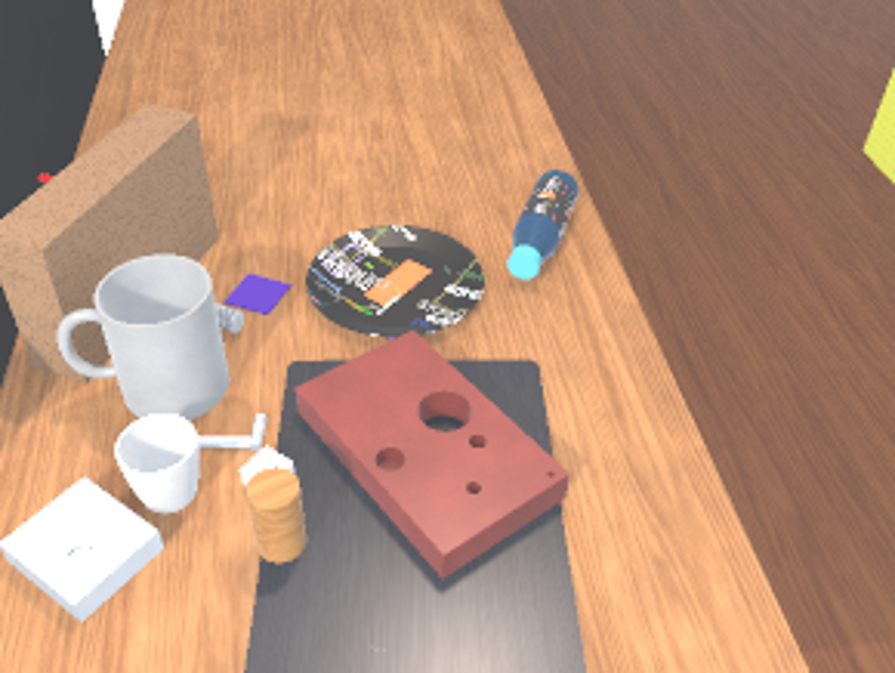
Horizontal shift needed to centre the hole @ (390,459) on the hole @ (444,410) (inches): 2.5
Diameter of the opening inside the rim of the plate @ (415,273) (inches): 6.5
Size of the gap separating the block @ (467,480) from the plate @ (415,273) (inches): 0.4
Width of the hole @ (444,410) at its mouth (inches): 1.7
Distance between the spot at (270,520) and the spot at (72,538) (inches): 5.5
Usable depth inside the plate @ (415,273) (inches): 0.4
